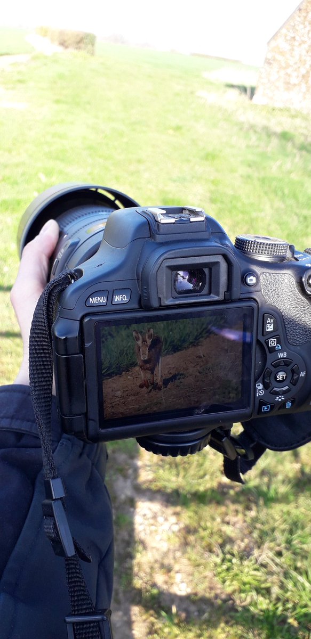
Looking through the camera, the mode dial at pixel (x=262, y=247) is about two hundred ninety-three millimetres away.
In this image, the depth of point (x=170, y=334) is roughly two hundred seventy-three millimetres.
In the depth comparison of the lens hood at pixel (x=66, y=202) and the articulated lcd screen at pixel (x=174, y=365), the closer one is the articulated lcd screen.
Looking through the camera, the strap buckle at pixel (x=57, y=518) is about two hundred forty-nine millimetres away.
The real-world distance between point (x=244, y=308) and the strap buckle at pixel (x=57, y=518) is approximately one hundred ten millimetres.
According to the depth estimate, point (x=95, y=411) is two hundred seventy-one millimetres from the camera.
